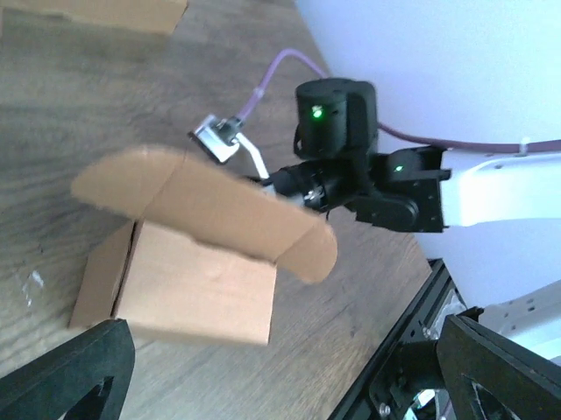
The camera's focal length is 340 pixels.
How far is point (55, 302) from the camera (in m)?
0.252
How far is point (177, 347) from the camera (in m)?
0.299
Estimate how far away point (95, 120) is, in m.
0.326
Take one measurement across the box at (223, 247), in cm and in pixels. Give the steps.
Physical span ≈ 16.5 cm
Edges: (107, 239), (336, 255)
Apparent span = √((336 - 107)² + (255 - 239)²) = 230 px
